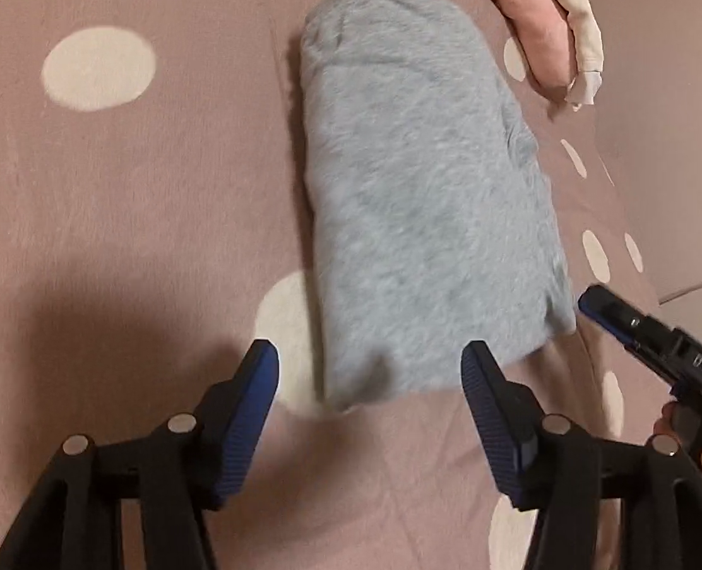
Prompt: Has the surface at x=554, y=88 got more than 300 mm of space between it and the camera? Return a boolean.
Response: True

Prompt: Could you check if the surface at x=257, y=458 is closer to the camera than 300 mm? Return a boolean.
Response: True

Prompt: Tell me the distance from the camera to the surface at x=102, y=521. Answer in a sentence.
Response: The depth of the surface at x=102, y=521 is 57 mm.

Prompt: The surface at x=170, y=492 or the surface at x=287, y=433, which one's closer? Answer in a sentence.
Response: The surface at x=287, y=433 and the surface at x=170, y=492 differ in depth, and the closer of them is the surface at x=170, y=492.

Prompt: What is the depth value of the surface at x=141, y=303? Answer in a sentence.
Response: The estimated depth of the surface at x=141, y=303 from the camera is 140 mm.

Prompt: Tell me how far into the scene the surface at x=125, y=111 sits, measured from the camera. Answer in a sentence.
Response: The depth of the surface at x=125, y=111 is 161 mm.

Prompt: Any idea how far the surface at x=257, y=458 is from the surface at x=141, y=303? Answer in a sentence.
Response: The real-world distance between the surface at x=257, y=458 and the surface at x=141, y=303 is approximately 77 mm.

